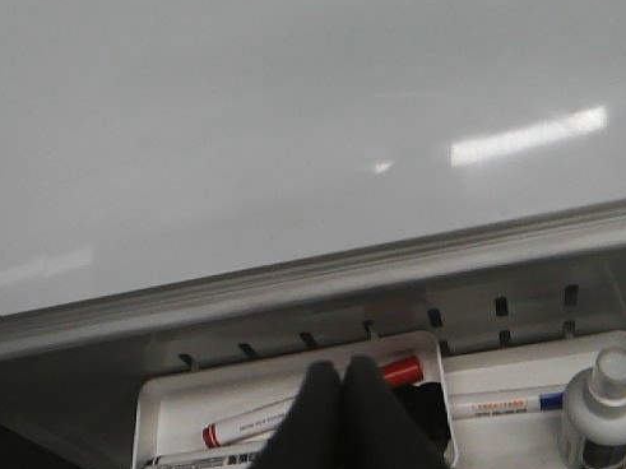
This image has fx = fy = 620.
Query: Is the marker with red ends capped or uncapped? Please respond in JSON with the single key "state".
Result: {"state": "capped"}
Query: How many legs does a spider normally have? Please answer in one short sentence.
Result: A spider normally has eight legs.
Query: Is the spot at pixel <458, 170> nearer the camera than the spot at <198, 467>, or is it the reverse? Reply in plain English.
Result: The spot at pixel <458, 170> is closest.
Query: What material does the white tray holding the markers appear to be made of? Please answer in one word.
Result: Plastic
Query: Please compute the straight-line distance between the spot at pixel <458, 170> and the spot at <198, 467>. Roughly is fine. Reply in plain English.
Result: Best guess: 254 millimetres.
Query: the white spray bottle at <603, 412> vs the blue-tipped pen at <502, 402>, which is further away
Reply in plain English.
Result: The blue-tipped pen is more distant.
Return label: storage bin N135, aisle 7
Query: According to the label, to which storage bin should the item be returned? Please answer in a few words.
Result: Storage bin N135
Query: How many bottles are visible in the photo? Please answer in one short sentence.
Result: There is one bottle visible.
